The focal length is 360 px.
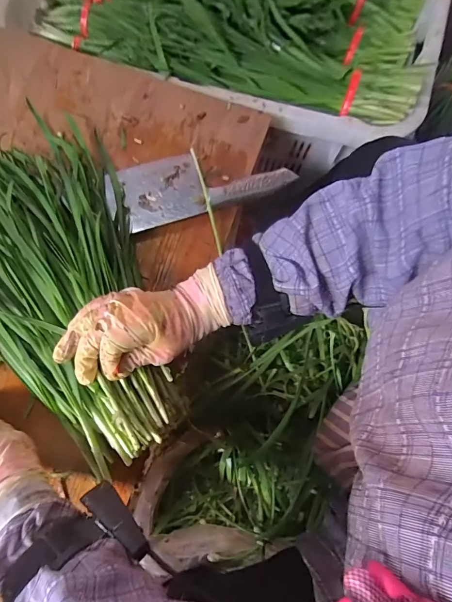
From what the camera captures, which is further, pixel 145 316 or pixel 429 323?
pixel 145 316

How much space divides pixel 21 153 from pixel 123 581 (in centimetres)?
51.2

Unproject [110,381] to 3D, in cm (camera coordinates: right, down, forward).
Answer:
(-11.7, 8.3, 33.4)

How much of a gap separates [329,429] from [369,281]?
0.534ft

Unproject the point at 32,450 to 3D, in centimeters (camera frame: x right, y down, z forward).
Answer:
(-19.2, 14.9, 31.0)

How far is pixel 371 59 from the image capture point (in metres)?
0.633

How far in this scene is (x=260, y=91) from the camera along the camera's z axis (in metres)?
0.568

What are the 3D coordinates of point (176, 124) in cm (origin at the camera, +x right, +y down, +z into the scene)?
(-7.5, -22.6, 52.4)

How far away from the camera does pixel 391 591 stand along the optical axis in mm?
160

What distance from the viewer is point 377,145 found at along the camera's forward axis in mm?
469

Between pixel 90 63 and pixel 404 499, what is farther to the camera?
pixel 90 63

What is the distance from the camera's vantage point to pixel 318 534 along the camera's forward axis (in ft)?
1.232

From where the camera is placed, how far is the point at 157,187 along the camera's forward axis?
19.21 inches

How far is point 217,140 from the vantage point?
20.46 inches

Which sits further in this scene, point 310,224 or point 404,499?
point 310,224

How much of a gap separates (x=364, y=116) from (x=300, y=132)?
82 mm

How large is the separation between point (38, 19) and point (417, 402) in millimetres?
786

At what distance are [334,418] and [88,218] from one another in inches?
14.01

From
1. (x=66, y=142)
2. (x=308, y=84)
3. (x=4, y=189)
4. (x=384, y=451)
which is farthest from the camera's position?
(x=308, y=84)

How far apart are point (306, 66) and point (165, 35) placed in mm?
209

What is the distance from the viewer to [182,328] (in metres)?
0.345

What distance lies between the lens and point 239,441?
45.8 cm

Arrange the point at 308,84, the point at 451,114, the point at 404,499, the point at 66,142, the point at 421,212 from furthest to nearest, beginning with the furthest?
the point at 451,114
the point at 308,84
the point at 66,142
the point at 421,212
the point at 404,499
